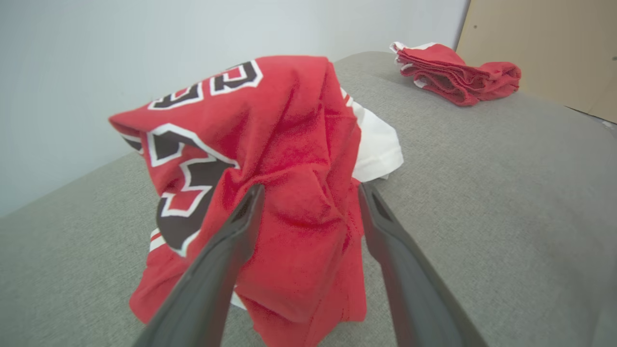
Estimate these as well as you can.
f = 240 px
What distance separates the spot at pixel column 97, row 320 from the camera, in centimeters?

Approx. 15.4 cm.

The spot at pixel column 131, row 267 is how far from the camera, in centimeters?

Approx. 17.9 cm.

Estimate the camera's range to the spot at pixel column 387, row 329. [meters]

Approx. 0.152 m.

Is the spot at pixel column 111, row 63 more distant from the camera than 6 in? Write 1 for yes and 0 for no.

1

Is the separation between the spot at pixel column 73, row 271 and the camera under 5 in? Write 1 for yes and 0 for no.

0

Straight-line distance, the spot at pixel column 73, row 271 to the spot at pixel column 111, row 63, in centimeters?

Approx. 35.8 cm.

